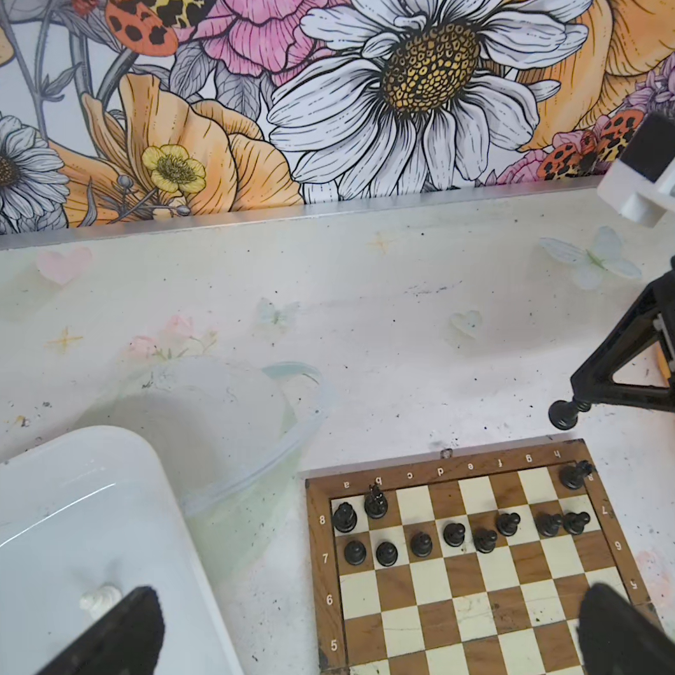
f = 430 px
Q1. Is the white tray @ (8, 529) to the right of the robot's fingers? (Y/N)
A1. N.

Q2. Moving the board @ (438, 635) horizontally to reach the white tray @ (8, 529): right or left?
A2. Left.

Q3. In the image, going from the board @ (438, 635) to the white tray @ (8, 529), is the direction up or down?
A3. Up.

